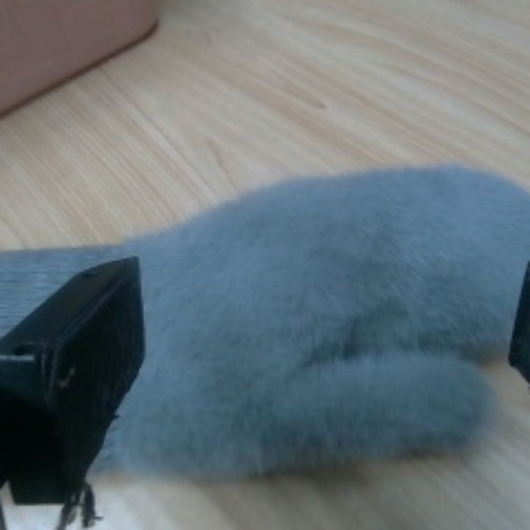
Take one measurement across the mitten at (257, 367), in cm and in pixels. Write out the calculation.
True size ≈ 9.2 cm
Edges: (238, 200), (270, 469)
Size in pixels = √((270 − 238)² + (469 − 200)²) = 271 px
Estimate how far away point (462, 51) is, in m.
0.273
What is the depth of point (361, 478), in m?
0.152
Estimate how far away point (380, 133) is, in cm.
23.8
